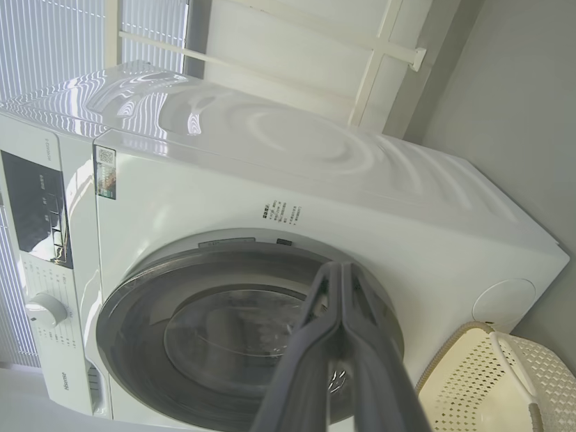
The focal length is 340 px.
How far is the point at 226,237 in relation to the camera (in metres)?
0.458

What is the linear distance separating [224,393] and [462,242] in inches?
20.62

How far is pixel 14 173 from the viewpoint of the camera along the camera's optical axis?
45.7 centimetres

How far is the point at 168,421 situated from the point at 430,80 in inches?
46.92

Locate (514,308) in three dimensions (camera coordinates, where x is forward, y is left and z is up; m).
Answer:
(0.531, -0.386, -0.157)

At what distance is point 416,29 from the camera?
1.249 meters

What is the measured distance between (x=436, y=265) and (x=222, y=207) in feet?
1.054

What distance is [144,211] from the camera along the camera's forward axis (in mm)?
467

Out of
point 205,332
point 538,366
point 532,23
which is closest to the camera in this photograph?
point 538,366

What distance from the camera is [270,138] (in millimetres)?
597

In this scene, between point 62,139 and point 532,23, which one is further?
point 532,23

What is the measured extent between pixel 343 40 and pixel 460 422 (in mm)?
1191

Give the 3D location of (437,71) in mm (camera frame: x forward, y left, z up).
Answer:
(1098, -485, 472)

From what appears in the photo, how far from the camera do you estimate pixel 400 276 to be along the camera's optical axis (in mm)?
503

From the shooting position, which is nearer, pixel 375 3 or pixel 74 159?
pixel 74 159

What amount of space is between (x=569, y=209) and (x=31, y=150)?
0.792m

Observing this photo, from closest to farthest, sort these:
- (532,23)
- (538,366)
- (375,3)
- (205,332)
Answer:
(538,366)
(205,332)
(532,23)
(375,3)

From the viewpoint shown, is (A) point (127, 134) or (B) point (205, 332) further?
(B) point (205, 332)

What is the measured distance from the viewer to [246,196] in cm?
45.1

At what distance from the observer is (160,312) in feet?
1.699

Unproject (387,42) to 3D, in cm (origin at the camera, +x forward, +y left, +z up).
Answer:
(119.5, -34.4, 59.9)

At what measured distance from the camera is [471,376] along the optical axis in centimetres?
58.3

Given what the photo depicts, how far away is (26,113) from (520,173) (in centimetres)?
82.6
